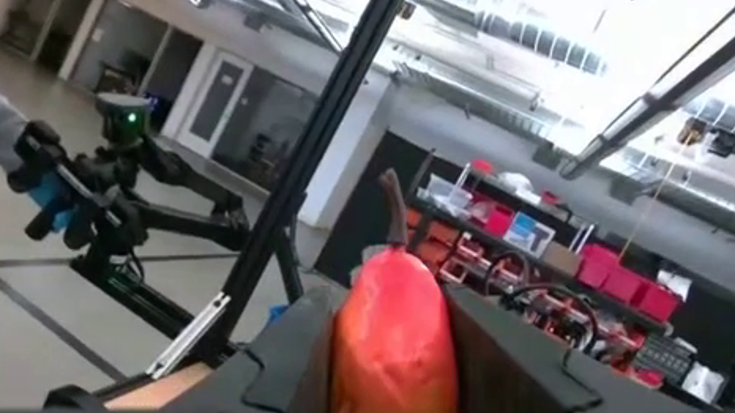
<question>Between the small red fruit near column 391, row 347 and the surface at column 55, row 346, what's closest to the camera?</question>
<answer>the small red fruit near column 391, row 347</answer>
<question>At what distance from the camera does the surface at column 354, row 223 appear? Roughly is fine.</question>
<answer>480 cm</answer>
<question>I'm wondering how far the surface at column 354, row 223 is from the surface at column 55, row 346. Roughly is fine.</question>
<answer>305 cm</answer>
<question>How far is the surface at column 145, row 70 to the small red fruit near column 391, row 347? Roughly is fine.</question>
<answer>593 cm</answer>
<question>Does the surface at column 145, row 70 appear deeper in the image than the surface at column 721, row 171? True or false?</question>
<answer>true</answer>
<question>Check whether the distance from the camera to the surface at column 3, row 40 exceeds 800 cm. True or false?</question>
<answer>false</answer>
